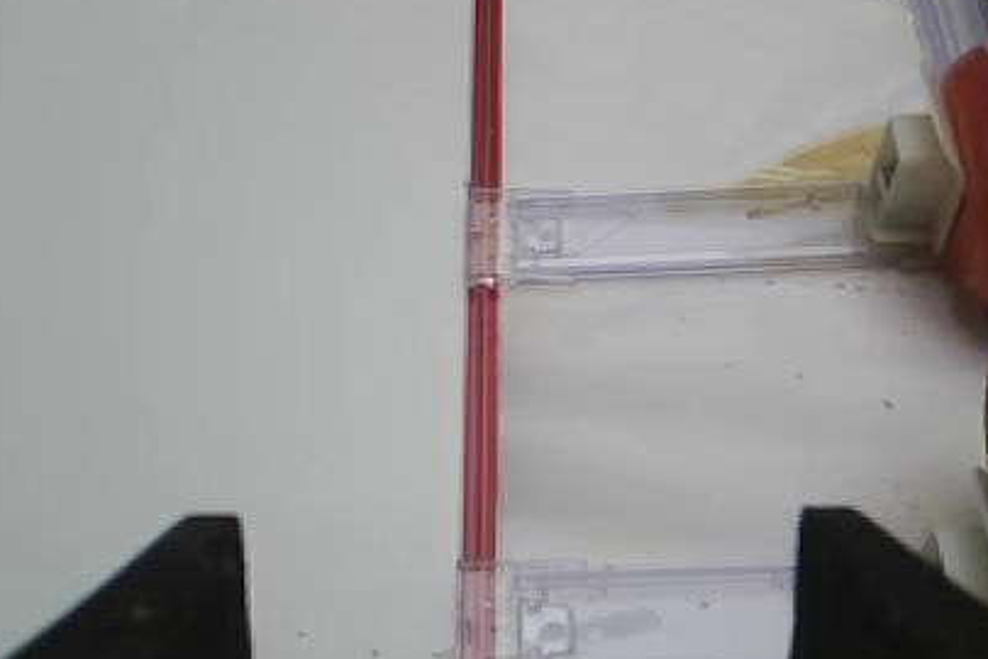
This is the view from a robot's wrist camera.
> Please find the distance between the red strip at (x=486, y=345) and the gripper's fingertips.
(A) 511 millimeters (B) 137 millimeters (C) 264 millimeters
C
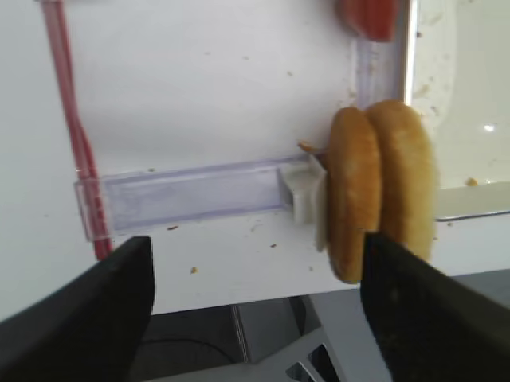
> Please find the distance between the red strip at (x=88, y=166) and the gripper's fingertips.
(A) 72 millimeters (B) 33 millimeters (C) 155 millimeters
C
